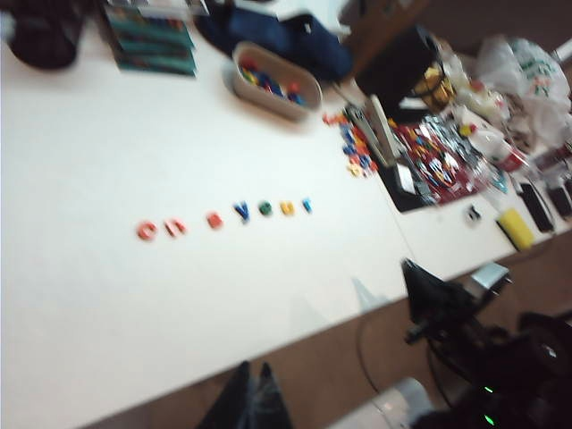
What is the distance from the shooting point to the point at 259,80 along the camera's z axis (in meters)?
0.779

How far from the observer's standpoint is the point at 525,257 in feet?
8.234

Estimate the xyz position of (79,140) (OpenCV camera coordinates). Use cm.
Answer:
(-28.0, -9.8, 53.4)

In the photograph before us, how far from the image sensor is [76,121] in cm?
54.5

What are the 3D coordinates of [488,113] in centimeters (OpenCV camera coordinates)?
(60.5, -31.9, 126.7)

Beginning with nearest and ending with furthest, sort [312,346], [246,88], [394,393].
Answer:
[394,393] < [246,88] < [312,346]

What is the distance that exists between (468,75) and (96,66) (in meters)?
1.242

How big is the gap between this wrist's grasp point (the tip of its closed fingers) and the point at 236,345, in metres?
0.450

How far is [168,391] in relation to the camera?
45.3 centimetres

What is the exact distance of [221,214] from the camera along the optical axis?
1.971ft

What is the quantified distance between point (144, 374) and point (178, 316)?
0.242ft

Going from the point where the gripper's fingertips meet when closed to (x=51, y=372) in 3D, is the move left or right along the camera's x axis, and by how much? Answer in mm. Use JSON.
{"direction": "left", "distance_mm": 230}

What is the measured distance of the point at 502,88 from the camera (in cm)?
136.4

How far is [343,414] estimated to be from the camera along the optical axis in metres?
1.408

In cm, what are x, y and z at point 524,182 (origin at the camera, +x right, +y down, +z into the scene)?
(72.5, -10.3, 128.3)

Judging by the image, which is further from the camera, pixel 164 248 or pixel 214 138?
pixel 214 138

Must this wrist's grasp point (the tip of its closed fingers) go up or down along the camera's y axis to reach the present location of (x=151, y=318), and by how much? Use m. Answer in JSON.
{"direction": "down", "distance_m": 0.083}

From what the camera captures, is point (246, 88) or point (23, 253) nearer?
point (23, 253)

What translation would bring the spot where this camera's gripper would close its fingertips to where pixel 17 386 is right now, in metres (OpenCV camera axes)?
(-0.251, 0.123, 0.287)

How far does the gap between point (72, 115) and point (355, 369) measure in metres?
1.310

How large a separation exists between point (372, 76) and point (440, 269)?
0.484 m

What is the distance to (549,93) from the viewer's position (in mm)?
1315

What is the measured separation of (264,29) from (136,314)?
577 mm

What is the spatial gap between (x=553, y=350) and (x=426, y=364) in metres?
1.370

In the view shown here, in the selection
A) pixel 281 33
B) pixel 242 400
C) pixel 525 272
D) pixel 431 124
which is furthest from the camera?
pixel 525 272

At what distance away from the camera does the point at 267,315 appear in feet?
1.861

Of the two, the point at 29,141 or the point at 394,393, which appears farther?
the point at 394,393
